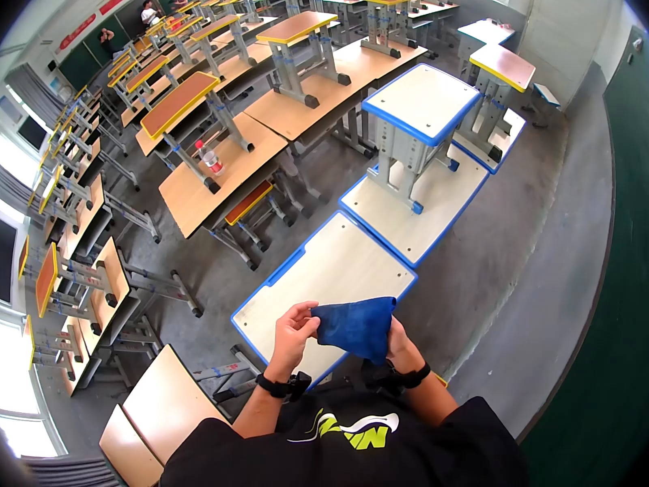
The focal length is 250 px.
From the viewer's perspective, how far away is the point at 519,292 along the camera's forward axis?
1.226 metres

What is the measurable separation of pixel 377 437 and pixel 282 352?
23.0 cm

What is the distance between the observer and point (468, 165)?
906mm

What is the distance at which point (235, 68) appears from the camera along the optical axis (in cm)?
138.3

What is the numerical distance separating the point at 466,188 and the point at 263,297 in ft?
3.006

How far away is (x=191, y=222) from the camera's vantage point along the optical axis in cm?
103.3

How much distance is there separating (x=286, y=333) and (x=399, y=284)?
1.613 ft

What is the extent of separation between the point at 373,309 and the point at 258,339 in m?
0.585

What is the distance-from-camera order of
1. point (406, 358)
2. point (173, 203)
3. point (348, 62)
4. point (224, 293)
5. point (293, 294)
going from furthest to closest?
point (224, 293) → point (348, 62) → point (173, 203) → point (293, 294) → point (406, 358)

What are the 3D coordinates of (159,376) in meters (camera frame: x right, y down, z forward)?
(-0.729, 0.587, 0.799)

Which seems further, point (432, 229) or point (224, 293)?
point (224, 293)

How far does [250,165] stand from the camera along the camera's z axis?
1.090 metres

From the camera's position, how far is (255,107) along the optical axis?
3.996 ft

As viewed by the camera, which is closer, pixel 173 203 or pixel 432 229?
pixel 432 229

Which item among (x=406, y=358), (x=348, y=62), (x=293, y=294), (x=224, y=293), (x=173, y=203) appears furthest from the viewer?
(x=224, y=293)

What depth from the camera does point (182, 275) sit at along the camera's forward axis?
1767mm

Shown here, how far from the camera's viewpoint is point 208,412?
0.742 m

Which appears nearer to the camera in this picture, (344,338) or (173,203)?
(344,338)

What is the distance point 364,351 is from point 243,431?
0.283 metres

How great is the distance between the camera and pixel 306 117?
3.768 ft

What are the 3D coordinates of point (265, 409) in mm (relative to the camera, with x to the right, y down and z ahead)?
(-115, 322, 394)

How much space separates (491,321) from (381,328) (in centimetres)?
141.6

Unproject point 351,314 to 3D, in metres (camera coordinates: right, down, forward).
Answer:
(0.047, 0.126, 0.430)
